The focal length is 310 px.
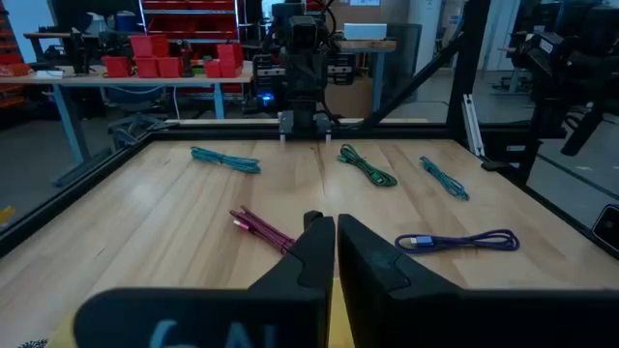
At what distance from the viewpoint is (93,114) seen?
4.27 metres

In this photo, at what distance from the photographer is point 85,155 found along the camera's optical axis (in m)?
2.82

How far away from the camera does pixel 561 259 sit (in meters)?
0.37

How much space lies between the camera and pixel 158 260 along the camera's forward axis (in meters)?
0.37

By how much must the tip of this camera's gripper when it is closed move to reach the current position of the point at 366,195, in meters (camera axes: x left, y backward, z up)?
(-0.078, -0.402, -0.011)

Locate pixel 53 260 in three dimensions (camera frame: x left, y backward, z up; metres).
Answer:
(0.305, -0.365, -0.098)

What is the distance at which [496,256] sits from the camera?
375 millimetres

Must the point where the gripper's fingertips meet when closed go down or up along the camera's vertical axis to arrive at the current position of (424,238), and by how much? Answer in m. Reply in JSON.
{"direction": "down", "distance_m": 0.057}

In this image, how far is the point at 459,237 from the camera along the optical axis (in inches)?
16.17

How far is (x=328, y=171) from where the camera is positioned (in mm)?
599

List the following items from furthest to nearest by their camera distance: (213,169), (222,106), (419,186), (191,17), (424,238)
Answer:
(191,17)
(222,106)
(213,169)
(419,186)
(424,238)

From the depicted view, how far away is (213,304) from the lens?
35mm

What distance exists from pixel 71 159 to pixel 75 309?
11.277 ft

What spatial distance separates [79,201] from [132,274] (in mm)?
233

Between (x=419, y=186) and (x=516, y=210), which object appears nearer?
(x=516, y=210)

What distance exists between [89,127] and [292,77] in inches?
170.56

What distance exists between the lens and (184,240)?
15.81 inches

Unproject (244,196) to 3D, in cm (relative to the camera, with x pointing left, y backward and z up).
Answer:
(11.0, -50.6, -3.1)

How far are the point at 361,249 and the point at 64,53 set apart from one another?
11.546ft

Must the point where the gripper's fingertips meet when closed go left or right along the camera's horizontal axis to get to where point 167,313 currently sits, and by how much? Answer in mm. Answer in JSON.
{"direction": "left", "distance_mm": 26}

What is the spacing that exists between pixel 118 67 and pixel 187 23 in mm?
2242

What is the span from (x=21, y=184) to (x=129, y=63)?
1.39 metres

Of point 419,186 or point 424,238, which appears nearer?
point 424,238

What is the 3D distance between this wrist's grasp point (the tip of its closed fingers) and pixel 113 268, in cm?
35.2

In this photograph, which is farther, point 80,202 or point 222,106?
point 222,106

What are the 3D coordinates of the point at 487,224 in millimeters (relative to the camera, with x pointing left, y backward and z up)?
(-247, -436, -67)

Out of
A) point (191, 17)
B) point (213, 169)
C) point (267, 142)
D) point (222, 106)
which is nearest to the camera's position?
point (213, 169)
